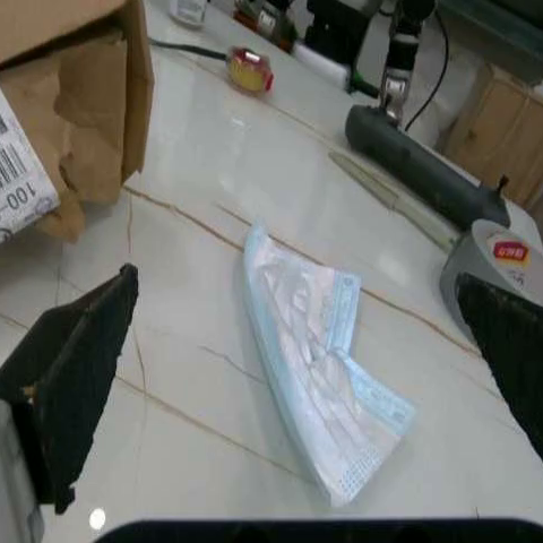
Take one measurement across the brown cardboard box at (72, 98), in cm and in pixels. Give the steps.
Physical size ≈ 7.6 cm
Edges: (18, 119), (151, 70)
Size in the image = sqrt((151 - 18)^2 + (119 - 70)^2) = 142 px
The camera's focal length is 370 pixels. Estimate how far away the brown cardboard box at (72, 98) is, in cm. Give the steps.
Depth = focal length * physical size / size in the image = 370 * 7.6 / 142 = 19.8 cm
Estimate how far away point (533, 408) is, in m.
0.089
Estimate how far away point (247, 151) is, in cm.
37.5
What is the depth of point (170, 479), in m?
0.161
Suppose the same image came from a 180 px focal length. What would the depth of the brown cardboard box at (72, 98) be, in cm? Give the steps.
Depth = focal length * physical size / size in the image = 180 * 7.6 / 142 = 9.6 cm
